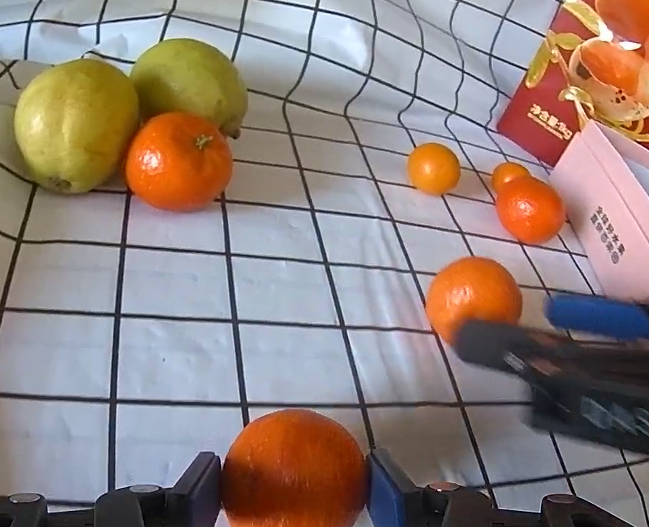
Of the pink box at (644, 217) and the mandarin at (179, 161), which is a longer way from the camera?
The pink box

What's the z-distance of the point at (622, 72) from the camera?
385 mm

Depth of the point at (285, 480) from the viewer?
124 mm

I need to know which of the point at (180, 288) and the point at (455, 89) is farther from the camera.
The point at (455, 89)

